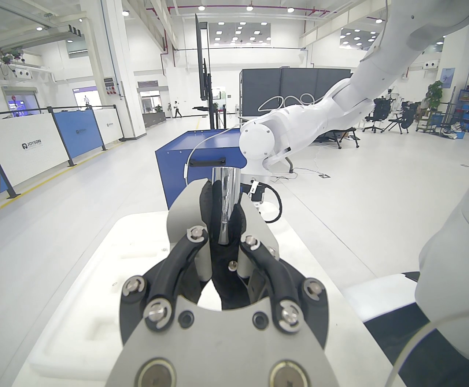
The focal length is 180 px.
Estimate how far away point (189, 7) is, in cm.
524.1
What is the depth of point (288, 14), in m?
4.986
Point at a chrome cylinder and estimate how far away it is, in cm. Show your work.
Location: (225, 177)
Endpoints: (225, 166), (227, 243)
Size in the image = √((227 − 225)² + (243 − 166)²) = 77 px
Real size ≈ 4.9 cm
Depth = focal length × real size / size in the image = 180 × 4.9 / 77 = 11.5 cm
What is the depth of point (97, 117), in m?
4.520
